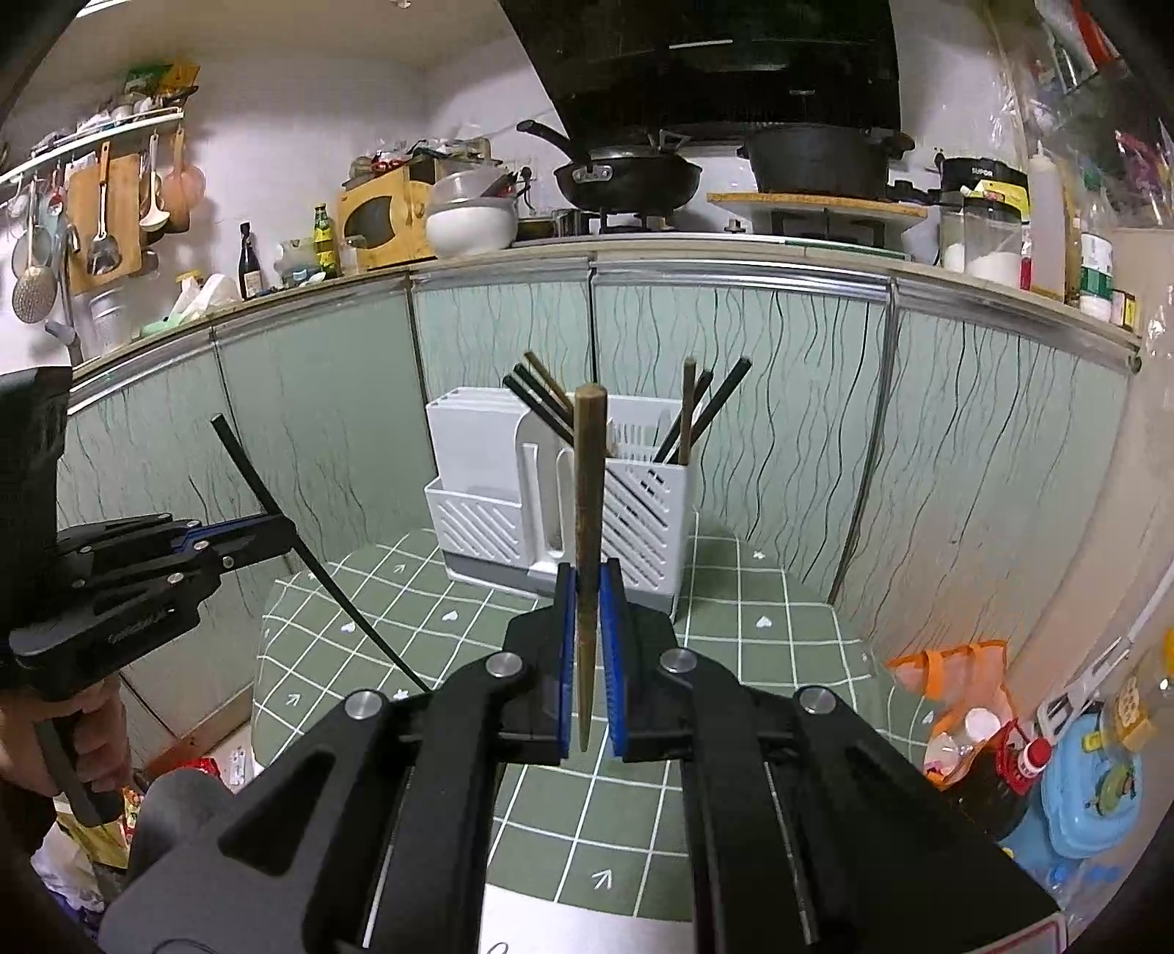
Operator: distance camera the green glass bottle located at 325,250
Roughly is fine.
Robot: 1099 mm or so.
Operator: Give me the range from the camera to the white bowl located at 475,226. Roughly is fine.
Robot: Looks like 748 mm.
